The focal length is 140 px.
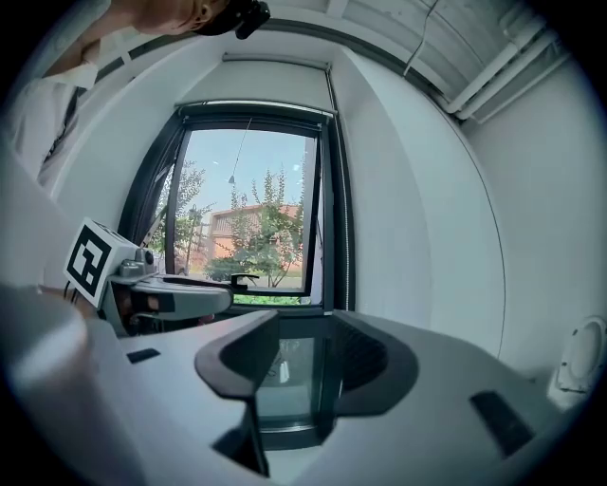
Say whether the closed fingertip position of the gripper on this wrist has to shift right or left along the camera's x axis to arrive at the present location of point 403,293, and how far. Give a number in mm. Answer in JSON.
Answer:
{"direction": "right", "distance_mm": 189}

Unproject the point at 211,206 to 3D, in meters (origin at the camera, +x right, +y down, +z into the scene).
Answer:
(-0.411, -0.155, 0.562)

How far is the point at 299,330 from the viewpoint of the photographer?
37.7 centimetres

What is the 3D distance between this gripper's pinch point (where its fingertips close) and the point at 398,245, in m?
0.241

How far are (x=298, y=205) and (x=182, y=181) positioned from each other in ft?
1.858

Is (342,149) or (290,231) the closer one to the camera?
(342,149)

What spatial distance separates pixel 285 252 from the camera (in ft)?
2.060

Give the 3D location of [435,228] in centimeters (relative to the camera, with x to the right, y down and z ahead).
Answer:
(20.1, -2.0, 17.1)

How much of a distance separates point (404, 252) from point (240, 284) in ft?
1.991

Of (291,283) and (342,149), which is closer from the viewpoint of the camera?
(342,149)

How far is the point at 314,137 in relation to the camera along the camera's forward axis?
60.6 cm

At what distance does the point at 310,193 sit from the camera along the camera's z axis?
2.084ft

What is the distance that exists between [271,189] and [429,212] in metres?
0.576

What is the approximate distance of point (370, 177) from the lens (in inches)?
13.51

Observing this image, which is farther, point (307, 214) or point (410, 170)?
point (307, 214)

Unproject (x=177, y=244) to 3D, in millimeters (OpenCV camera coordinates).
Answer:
(-581, 14, 537)

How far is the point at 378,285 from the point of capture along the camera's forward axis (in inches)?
11.63

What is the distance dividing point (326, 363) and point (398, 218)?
1.795ft

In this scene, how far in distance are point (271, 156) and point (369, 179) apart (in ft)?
1.541

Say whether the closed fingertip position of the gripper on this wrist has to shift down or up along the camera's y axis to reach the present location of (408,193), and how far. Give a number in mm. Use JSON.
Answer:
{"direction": "up", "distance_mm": 142}

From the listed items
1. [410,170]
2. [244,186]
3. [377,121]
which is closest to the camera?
[410,170]

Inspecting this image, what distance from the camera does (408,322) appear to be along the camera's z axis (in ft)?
0.654

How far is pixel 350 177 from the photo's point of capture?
1.483 ft

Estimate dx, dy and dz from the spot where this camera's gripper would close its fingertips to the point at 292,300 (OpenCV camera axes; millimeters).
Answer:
(-44, 218, 521)

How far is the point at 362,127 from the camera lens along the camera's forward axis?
1.184ft

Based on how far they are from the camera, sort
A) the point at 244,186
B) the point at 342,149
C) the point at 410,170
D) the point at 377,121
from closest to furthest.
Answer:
the point at 410,170 → the point at 377,121 → the point at 342,149 → the point at 244,186

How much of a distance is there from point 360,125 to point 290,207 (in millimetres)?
416
